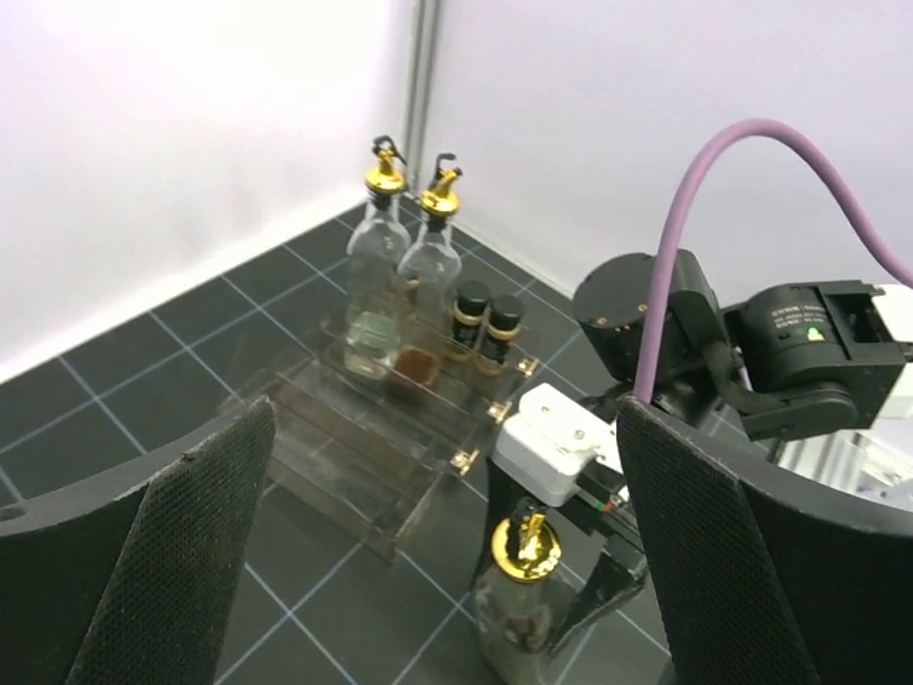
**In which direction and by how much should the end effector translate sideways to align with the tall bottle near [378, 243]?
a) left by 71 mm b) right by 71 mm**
a

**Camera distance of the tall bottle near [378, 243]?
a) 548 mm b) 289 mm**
a

